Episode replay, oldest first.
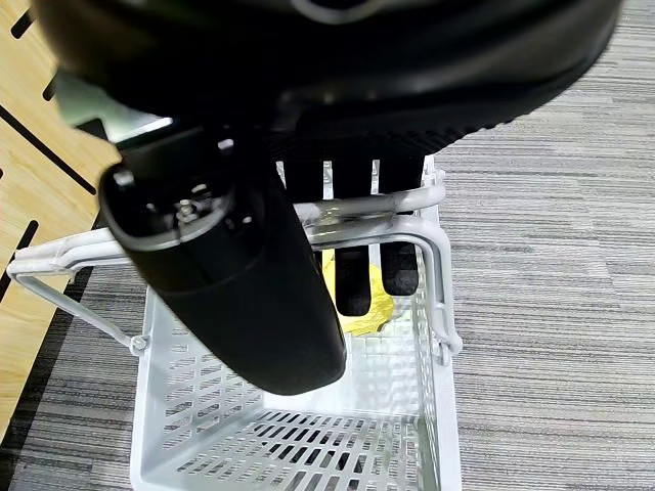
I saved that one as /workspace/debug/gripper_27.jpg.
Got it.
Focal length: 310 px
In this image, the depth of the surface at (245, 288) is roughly 6.8 cm.
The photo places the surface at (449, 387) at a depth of 22.0 cm.
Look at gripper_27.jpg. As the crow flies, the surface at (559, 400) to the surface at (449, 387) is 51.3 cm.
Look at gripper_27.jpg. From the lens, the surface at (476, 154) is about 83.1 cm away.
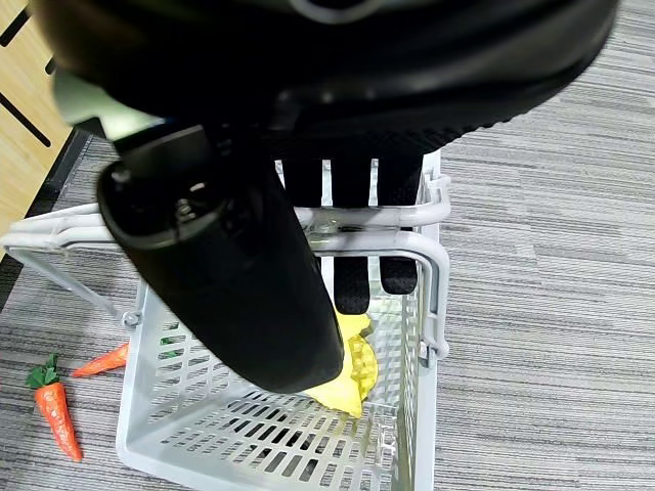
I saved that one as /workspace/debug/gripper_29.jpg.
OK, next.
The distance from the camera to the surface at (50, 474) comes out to 50.8 cm.
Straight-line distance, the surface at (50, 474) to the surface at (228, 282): 73.1 cm.
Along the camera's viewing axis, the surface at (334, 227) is 12.0 cm out.
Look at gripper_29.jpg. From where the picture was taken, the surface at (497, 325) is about 66.7 cm away.
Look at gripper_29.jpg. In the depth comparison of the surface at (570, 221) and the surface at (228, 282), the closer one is the surface at (228, 282).
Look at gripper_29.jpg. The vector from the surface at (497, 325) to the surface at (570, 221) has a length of 37.5 cm.
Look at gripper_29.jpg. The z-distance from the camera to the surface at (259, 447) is 30.2 cm.
